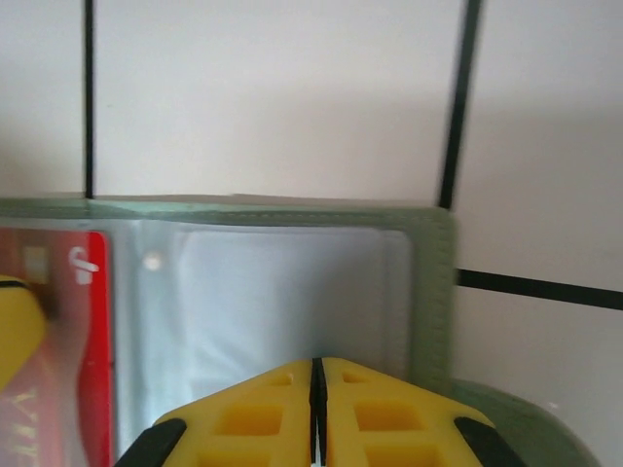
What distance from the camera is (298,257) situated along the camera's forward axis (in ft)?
0.319

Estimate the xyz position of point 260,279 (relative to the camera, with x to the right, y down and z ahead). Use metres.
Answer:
(-0.013, 0.011, 0.100)

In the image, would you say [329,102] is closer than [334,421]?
No

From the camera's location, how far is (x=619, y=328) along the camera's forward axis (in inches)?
3.23

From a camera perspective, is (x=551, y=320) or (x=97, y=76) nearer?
(x=551, y=320)

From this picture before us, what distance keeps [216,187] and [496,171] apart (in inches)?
2.70

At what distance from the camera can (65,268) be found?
111 mm

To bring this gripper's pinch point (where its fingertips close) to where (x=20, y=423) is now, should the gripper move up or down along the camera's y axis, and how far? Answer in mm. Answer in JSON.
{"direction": "down", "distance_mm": 26}

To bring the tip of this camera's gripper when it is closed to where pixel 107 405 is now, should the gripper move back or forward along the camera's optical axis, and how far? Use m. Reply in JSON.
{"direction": "forward", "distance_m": 0.021}

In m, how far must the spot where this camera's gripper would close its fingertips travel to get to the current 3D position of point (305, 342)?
0.010

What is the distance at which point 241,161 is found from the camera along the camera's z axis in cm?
9.9

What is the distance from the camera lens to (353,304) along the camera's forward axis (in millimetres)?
95

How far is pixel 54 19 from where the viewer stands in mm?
109

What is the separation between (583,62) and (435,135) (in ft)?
0.103

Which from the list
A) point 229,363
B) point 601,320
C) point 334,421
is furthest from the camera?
point 229,363

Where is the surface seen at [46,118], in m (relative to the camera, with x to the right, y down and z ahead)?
(-0.079, -0.036, 0.114)

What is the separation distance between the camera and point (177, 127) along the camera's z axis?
0.103 meters

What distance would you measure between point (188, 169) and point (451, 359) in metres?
0.083

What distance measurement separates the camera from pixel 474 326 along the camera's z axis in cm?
9.0

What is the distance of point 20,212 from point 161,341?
6.1cm

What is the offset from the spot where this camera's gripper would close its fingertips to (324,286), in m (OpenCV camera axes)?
(0.001, -0.022, 0.004)

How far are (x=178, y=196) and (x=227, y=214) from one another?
16 mm

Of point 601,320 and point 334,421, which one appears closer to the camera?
point 334,421

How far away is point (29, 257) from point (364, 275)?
0.327 feet

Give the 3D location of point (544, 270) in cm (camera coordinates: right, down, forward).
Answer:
(5.2, 0.7, 8.4)

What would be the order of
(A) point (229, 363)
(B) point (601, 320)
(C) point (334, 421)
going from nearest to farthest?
1. (C) point (334, 421)
2. (B) point (601, 320)
3. (A) point (229, 363)

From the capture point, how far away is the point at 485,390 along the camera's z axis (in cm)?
9.1
